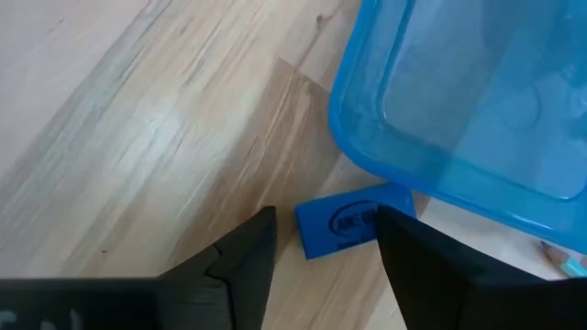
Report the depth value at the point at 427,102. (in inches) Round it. 5 in
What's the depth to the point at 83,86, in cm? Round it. 9 cm
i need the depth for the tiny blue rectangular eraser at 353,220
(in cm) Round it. 11 cm
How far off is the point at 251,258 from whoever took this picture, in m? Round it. 0.07 m
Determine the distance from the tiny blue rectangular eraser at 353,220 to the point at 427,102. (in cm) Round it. 6 cm
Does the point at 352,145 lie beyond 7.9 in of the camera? no
